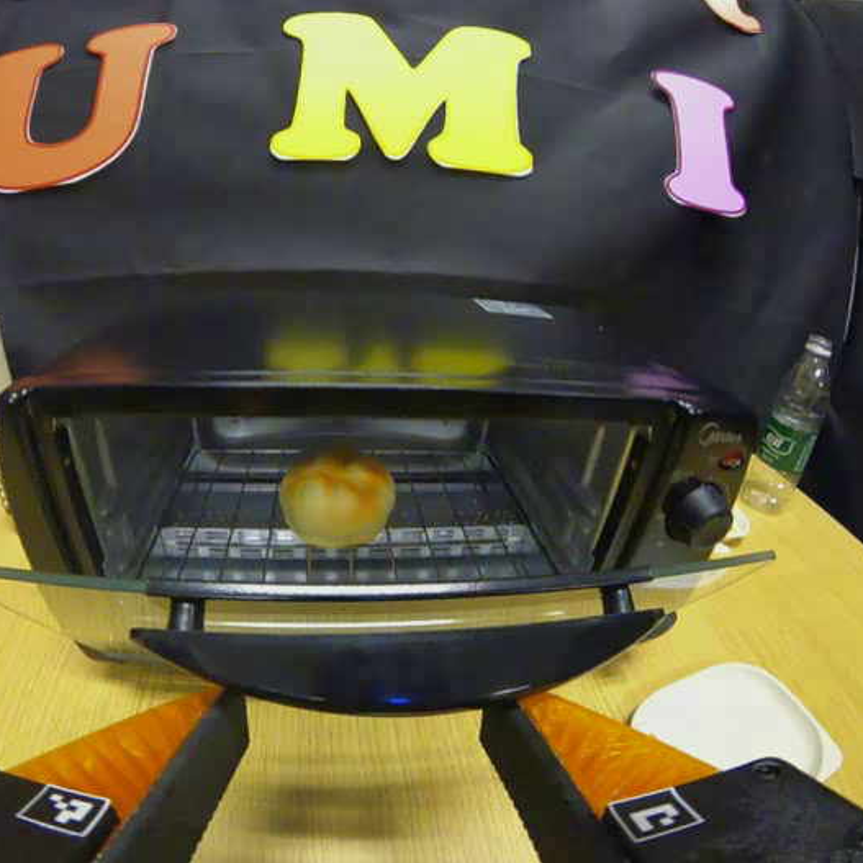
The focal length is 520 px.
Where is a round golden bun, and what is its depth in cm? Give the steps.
Location: (336, 497)
Edges: (284, 514), (395, 486)
Apparent span = sqrt((395 - 284)^2 + (514 - 486)^2) = 114 px
Real span: about 6.1 cm
Depth = focal length * real span / apparent span = 520 * 6.1 / 114 = 27.8 cm
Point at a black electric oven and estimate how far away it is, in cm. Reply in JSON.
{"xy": [354, 416], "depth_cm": 17.1}
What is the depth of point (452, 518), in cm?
32.1
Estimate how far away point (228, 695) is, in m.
0.129
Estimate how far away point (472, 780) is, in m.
0.200
